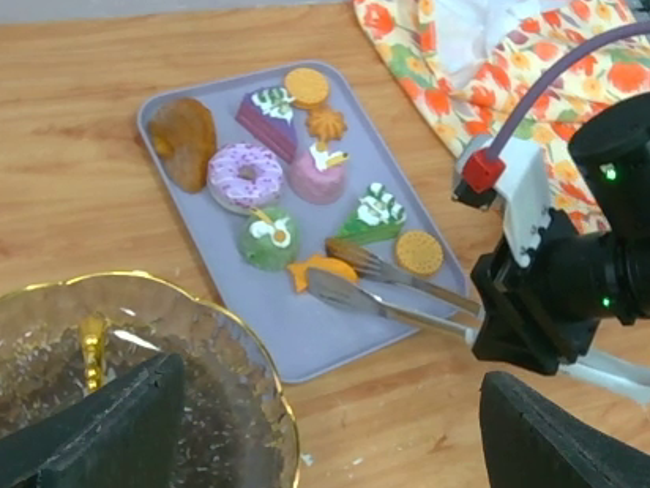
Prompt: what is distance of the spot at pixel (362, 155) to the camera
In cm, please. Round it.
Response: ~69 centimetres.

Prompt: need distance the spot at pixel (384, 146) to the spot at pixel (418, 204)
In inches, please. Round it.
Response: ~3 inches.

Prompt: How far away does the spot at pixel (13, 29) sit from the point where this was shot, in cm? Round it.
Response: ~67 centimetres.

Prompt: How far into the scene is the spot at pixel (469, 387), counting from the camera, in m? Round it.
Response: ~0.60 metres.

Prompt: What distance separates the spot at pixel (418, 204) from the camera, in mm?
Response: ~669 millimetres.

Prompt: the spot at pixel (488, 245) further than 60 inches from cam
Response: Nope.

